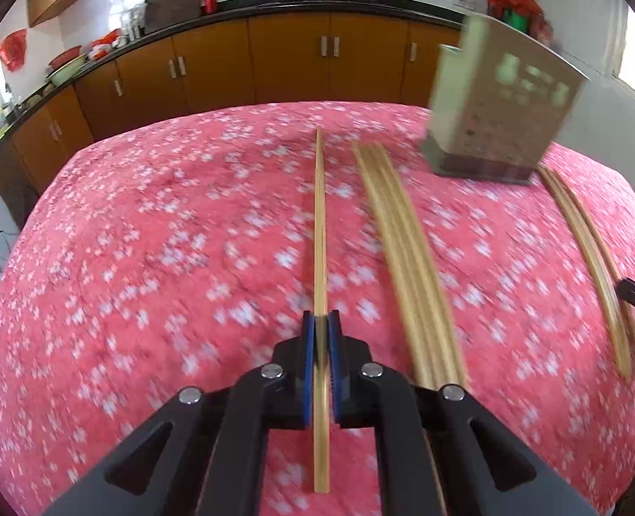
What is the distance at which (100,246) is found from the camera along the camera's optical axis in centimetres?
15.7

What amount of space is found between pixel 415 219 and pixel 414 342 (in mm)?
84

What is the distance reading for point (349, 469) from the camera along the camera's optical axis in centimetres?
8.9

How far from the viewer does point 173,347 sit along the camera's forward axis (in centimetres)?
11.9

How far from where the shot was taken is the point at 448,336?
0.399 ft

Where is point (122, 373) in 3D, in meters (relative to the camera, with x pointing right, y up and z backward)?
(-0.109, -0.064, -0.107)

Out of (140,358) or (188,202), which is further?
(188,202)

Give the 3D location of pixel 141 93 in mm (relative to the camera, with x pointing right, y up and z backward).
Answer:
(-982, 904, -1006)

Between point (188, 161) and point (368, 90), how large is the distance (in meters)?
1.286

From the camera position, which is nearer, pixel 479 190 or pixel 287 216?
pixel 287 216

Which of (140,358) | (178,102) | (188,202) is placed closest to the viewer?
(140,358)

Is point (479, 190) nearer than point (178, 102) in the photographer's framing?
Yes

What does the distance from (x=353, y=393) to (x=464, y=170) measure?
0.210 meters

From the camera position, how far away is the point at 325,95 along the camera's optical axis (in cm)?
118.4

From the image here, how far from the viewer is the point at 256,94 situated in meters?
1.149

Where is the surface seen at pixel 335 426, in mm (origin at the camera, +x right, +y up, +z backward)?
(8, -76, -101)

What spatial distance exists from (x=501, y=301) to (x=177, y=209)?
232 millimetres

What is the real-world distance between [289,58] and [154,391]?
136.3cm

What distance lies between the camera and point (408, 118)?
0.261 meters

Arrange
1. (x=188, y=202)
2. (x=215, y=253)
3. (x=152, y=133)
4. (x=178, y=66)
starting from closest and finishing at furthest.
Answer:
(x=215, y=253) → (x=188, y=202) → (x=152, y=133) → (x=178, y=66)

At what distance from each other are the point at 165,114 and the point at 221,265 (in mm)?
1524

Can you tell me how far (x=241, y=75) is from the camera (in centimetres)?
104.8

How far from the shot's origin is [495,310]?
0.427 feet
